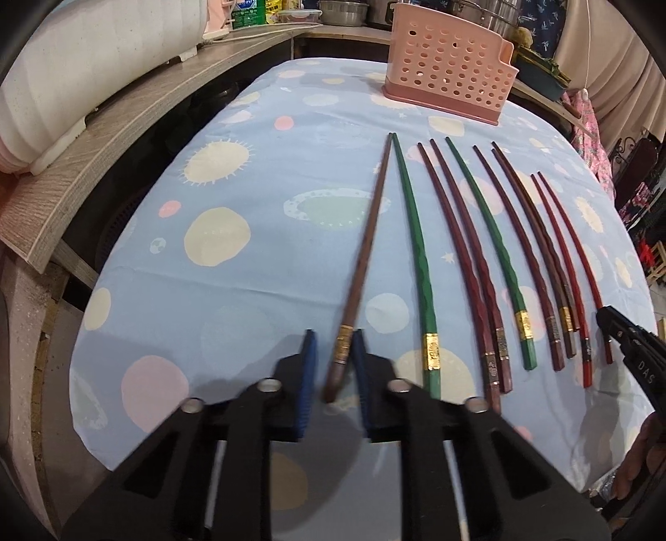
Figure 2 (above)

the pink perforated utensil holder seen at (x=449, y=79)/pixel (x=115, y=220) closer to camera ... The pink perforated utensil holder seen at (x=449, y=79).
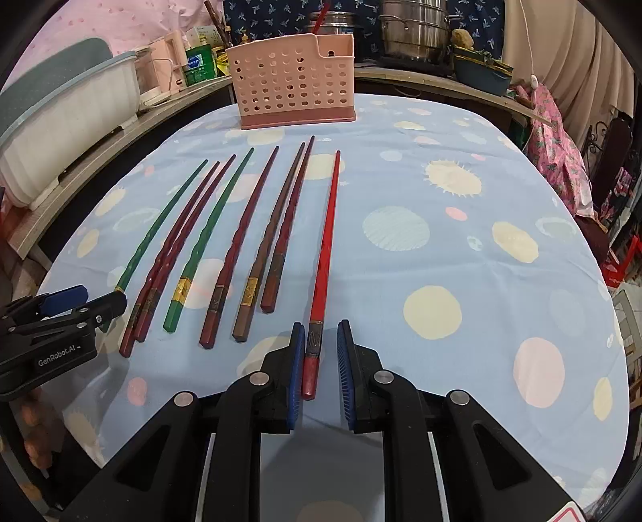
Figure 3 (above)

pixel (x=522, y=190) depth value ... 203 millimetres.
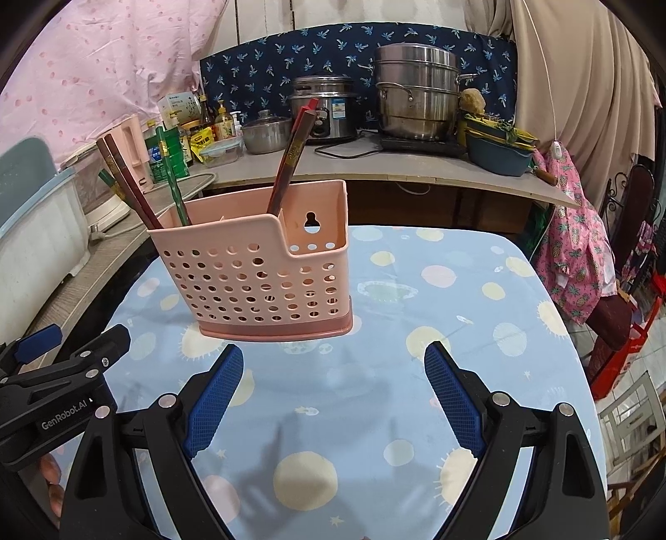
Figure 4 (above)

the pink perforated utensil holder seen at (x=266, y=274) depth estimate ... 215 millimetres.
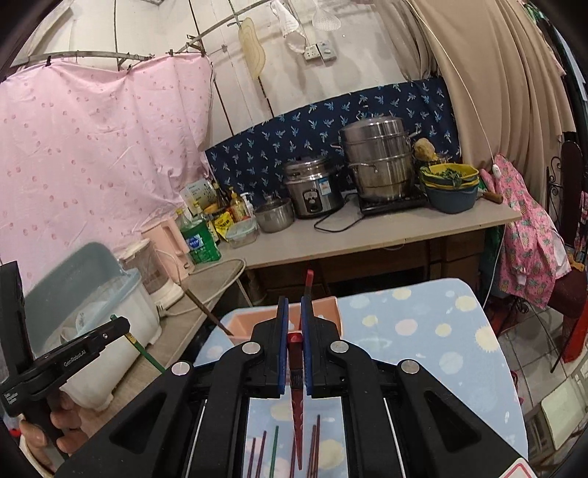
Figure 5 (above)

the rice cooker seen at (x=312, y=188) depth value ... 955 millimetres.
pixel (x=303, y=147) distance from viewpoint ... 1138 millimetres.
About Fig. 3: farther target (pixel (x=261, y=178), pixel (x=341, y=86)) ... Pixel (x=341, y=86).
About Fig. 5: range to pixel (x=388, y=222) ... 776 millimetres.
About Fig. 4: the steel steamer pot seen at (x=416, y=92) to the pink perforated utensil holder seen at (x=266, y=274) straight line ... 701 millimetres.
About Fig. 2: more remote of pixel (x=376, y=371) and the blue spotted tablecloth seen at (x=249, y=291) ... The blue spotted tablecloth seen at (x=249, y=291).
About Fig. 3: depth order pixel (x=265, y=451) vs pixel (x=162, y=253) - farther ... Pixel (x=162, y=253).
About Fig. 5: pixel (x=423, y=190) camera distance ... 825 millimetres.
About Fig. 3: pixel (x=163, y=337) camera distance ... 131 millimetres.
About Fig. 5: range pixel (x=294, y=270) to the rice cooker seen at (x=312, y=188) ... 356 millimetres.
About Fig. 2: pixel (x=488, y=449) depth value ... 45 millimetres.
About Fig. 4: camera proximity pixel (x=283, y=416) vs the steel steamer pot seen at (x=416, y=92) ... Pixel (x=283, y=416).
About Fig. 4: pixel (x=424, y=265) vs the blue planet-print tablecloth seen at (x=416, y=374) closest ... The blue planet-print tablecloth seen at (x=416, y=374).
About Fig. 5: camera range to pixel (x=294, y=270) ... 931 millimetres.
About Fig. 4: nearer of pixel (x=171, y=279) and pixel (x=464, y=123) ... Pixel (x=171, y=279).
